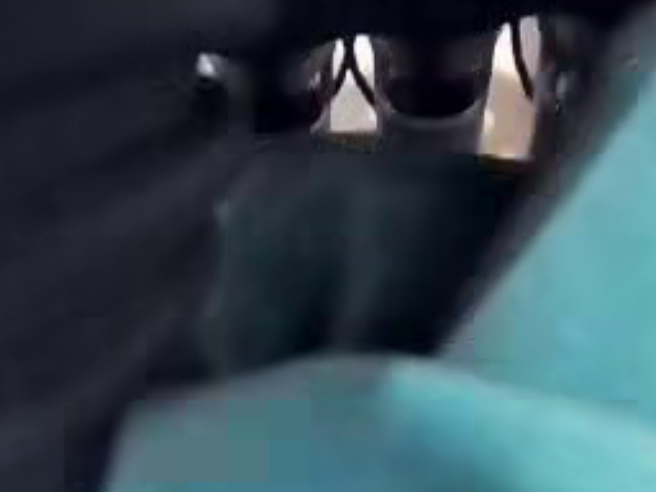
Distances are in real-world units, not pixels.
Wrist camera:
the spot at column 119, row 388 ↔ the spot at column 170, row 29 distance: 0.041 metres
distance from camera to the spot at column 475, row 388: 0.094 metres
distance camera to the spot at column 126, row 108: 0.075 metres
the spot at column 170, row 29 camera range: 0.070 metres
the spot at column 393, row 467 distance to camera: 0.100 metres
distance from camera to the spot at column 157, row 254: 0.085 metres
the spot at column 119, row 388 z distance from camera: 0.091 metres
